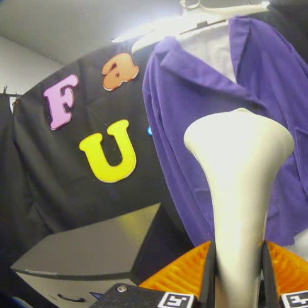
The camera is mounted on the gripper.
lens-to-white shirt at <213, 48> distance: 402 millimetres
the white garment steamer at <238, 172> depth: 132 millimetres
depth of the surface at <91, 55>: 1124 millimetres
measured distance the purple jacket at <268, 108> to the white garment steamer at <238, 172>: 295 millimetres
